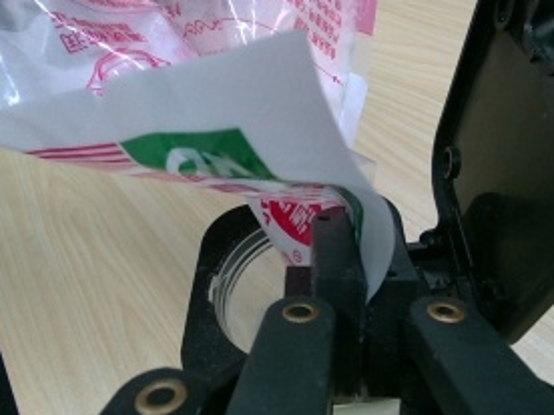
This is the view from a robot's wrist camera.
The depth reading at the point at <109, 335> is 25cm.
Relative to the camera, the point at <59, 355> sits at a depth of 25cm.
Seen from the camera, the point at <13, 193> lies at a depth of 36cm.
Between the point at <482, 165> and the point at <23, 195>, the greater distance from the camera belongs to the point at <23, 195>.
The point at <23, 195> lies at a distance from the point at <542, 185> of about 37cm.
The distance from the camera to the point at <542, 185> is 8cm.
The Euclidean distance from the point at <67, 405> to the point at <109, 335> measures 4cm.
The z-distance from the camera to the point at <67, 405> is 23cm.
